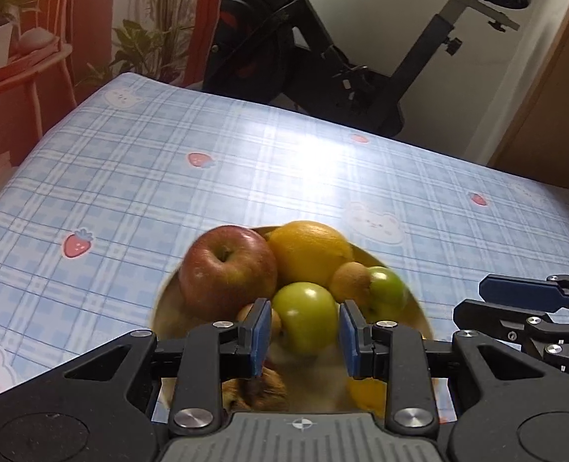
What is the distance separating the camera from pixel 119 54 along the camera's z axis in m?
0.73

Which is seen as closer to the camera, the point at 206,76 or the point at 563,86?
the point at 563,86

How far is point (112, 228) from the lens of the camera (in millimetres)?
279

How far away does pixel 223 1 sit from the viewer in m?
0.96

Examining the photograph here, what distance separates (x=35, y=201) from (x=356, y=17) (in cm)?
117.1

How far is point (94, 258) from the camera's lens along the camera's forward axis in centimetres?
25.5

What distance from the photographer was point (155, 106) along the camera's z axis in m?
0.42

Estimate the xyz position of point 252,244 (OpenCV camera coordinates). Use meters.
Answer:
(-0.019, 0.008, 0.224)

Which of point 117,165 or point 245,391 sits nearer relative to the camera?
point 245,391

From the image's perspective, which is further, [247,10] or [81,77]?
[247,10]

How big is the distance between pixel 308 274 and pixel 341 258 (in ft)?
0.08

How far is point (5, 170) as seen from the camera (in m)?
0.60

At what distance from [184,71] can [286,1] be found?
0.36m

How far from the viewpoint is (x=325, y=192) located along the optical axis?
37.0cm

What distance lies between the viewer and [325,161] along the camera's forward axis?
0.41 m

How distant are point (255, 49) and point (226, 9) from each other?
161mm

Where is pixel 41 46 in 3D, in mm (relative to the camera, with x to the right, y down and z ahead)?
(-475, -346, 537)

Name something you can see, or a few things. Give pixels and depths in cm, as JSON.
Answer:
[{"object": "smooth green round fruit", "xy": [305, 313], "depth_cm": 21.1}, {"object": "large red apple", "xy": [227, 271], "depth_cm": 20.8}, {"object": "big orange citrus fruit", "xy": [307, 250], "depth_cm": 24.1}, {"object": "round yellow bowl", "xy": [416, 313], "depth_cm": 25.4}, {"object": "black exercise bike", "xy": [309, 19], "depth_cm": 92.6}]
